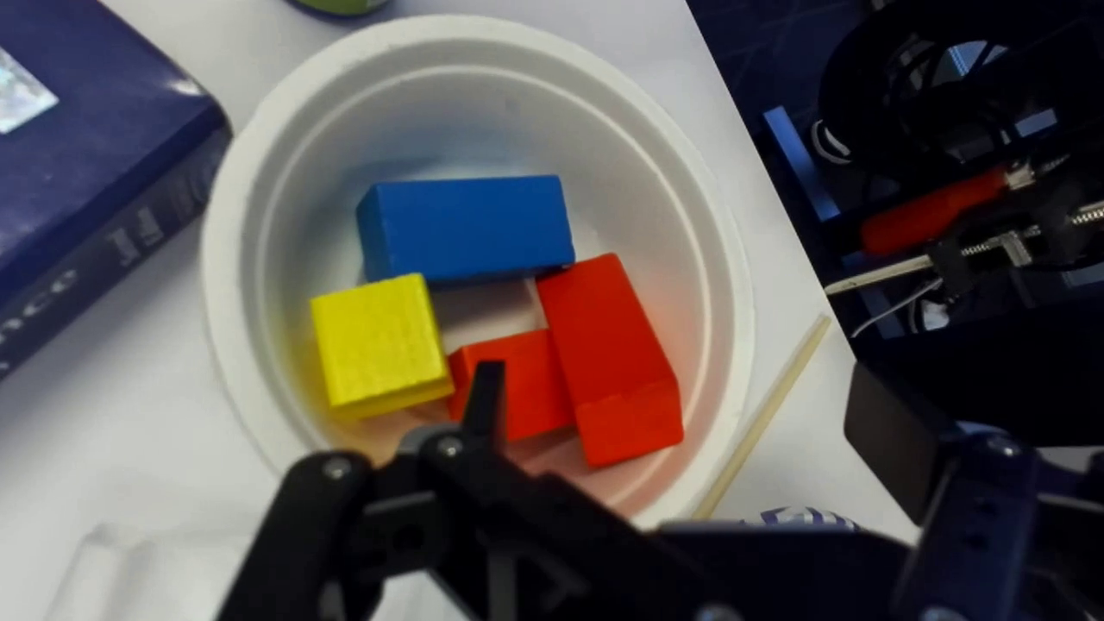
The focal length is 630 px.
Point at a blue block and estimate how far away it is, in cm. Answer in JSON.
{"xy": [469, 226], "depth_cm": 18.7}
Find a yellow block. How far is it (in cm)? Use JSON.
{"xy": [379, 344], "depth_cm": 16.4}
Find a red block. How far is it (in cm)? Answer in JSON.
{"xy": [613, 362], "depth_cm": 18.2}
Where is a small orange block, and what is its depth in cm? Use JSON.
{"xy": [531, 388], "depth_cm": 18.4}
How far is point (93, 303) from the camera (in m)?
0.17
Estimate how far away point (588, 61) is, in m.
0.20
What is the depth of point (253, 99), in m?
0.21
